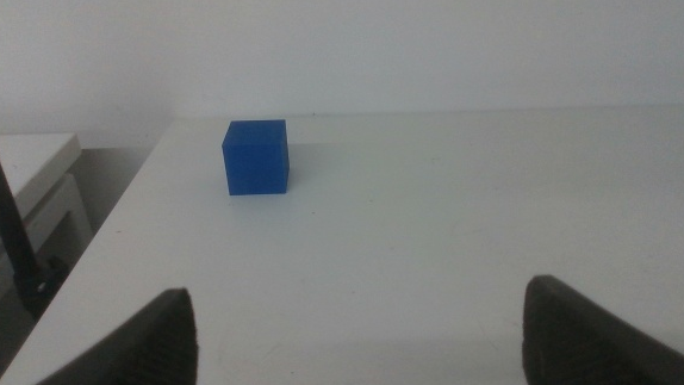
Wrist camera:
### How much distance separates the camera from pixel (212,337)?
Pixel (212,337) lies at roughly 346 mm from the camera.

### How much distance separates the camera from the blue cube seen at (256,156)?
The blue cube seen at (256,156) lies at roughly 473 mm from the camera.

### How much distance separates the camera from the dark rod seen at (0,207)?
The dark rod seen at (0,207) lies at roughly 450 mm from the camera.

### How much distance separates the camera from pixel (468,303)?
Pixel (468,303) lies at roughly 361 mm from the camera.

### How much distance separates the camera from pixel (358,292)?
Pixel (358,292) lies at roughly 375 mm from the camera.

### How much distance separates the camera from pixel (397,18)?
Pixel (397,18) lies at roughly 596 mm from the camera.

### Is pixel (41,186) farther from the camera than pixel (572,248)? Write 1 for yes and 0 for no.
1

